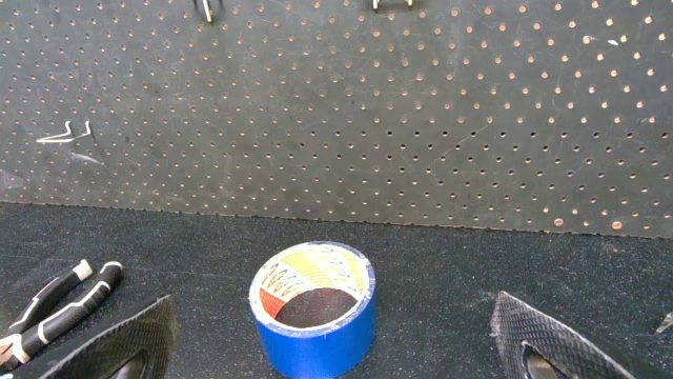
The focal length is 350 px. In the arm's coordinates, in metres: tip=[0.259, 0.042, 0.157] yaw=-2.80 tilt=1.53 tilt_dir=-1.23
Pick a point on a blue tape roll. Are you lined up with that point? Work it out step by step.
Blue tape roll: pixel (313, 306)
Where the gripper would land if it went straight down: below the picture
Offset right in the picture ≈ -0.031 m
Offset up in the picture ≈ 0.131 m
Picture right, in the arm's axes = (cos(yaw), sin(yaw)) = (cos(-2.80), sin(-2.80)) = (-0.942, -0.335)
Picture up, in the arm's axes = (-sin(yaw), cos(yaw)) = (0.335, -0.942)
Move = offset right × picture right + offset up × picture up = -0.031 × (-0.942, -0.335) + 0.131 × (0.335, -0.942) = (0.073, -0.113) m
New position = tip + move = (0.259, 0.042) + (0.073, -0.113) = (0.332, -0.071) m
Distance to move = √(0.073² + (-0.113)²) = 0.135 m
Lined up (within 0.02 m)? 0.135 ≥ 0.02, so no
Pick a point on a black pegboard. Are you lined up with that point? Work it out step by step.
Black pegboard: pixel (421, 117)
Where the gripper would land if it went straight down: below the picture
Offset right in the picture ≈ 0.074 m
Offset up in the picture ≈ 0.245 m
Picture right, in the arm's axes = (cos(yaw), sin(yaw)) = (cos(-2.80), sin(-2.80)) = (-0.942, -0.335)
Picture up, in the arm's axes = (-sin(yaw), cos(yaw)) = (0.335, -0.942)
Move = offset right × picture right + offset up × picture up = 0.074 × (-0.942, -0.335) + 0.245 × (0.335, -0.942) = (0.012, -0.256) m
New position = tip + move = (0.259, 0.042) + (0.012, -0.256) = (0.271, -0.214) m
Distance to move = √(0.012² + (-0.256)²) = 0.256 m
Lined up (within 0.02 m)? 0.256 ≥ 0.02, so no
